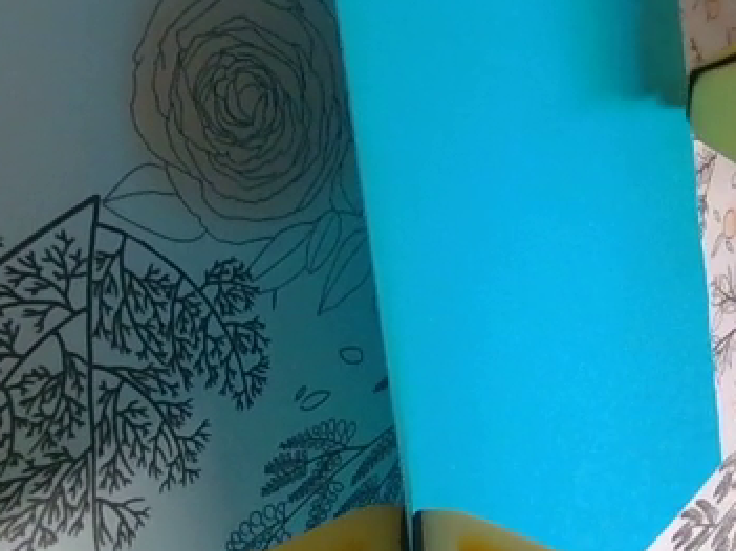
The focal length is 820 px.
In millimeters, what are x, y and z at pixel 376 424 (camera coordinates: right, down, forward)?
(2, 26, 147)

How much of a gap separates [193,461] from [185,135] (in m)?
0.05

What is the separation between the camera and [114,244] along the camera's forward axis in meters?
0.11

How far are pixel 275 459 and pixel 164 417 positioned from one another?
22mm

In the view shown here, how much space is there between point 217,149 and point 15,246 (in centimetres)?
3.2

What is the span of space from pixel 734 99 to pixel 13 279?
0.15 meters

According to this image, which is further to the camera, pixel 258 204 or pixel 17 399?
pixel 258 204

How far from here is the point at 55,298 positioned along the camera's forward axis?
0.11m

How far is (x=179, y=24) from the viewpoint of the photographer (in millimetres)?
115

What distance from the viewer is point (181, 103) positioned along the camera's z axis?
0.380 feet

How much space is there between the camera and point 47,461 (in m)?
0.11

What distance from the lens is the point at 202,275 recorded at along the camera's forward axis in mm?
120

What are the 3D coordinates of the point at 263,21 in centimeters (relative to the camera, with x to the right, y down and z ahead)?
(-1.6, -3.9, 12.4)

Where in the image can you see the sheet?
[535,168]

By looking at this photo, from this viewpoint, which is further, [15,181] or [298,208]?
[298,208]

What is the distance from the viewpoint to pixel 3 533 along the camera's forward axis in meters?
0.10

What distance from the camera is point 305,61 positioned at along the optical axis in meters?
0.13
